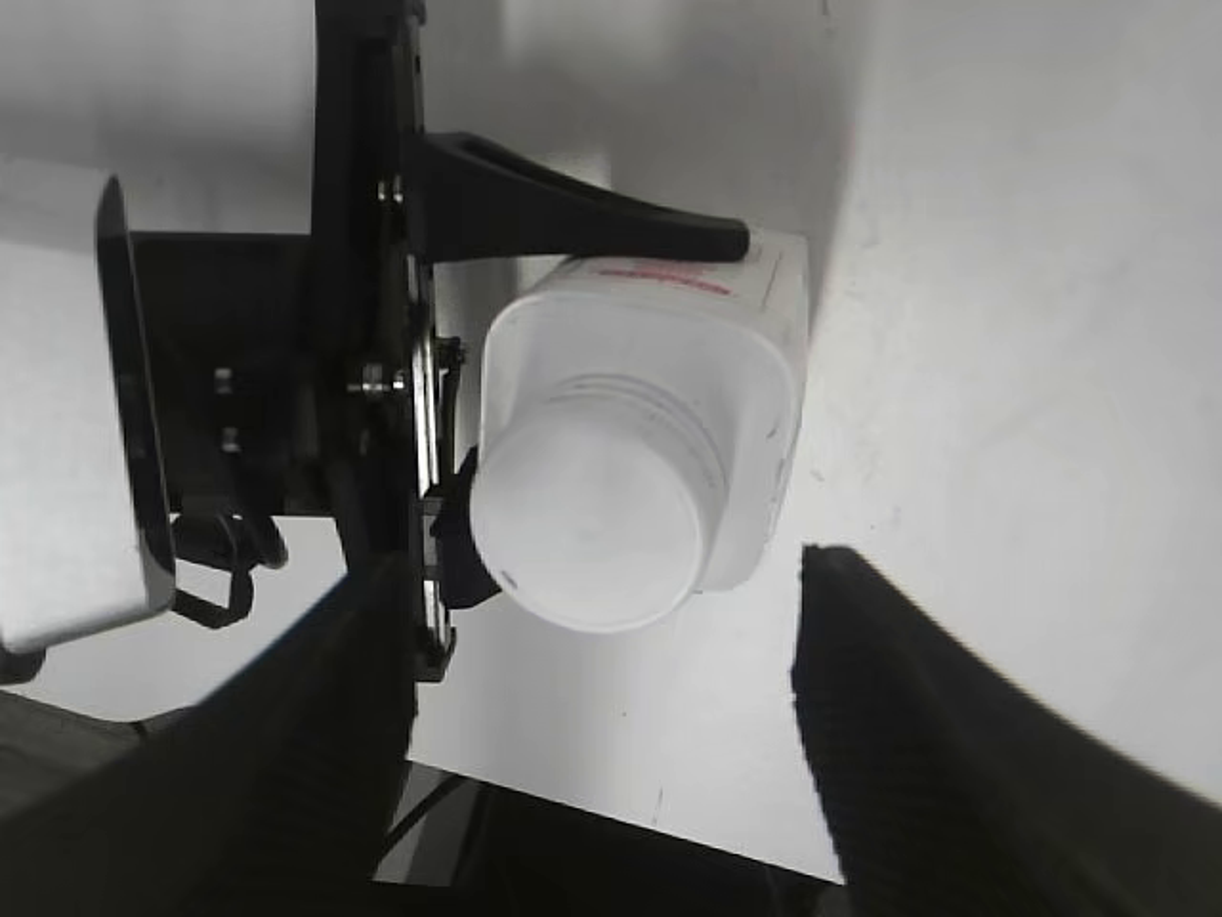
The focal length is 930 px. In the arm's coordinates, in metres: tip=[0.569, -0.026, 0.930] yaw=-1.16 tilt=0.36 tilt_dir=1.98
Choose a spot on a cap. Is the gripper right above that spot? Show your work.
Cap: pixel (589, 522)
Going straight down, the gripper lands at: (672, 507)
Offset right in the image: about -0.014 m
Offset up in the image: about -0.004 m
Image right, in the arm's axes = (cos(yaw), sin(yaw)) = (cos(-1.16), sin(-1.16)) = (0.399, -0.917)
Image up, in the arm's axes = (-sin(yaw), cos(yaw)) = (0.917, 0.399)
Move = offset right * image right + offset up * image up = -0.014 * (0.399, -0.917) + (-0.004) * (0.917, 0.399) = (-0.009, 0.011) m
Target = tip + move = (0.569, -0.026) + (-0.009, 0.011) = (0.560, -0.015) m
Distance to move = sqrt((-0.009)^2 + 0.011^2) = 0.014 m
Lined up (within 0.02 m)? 0.014 < 0.02, so yes
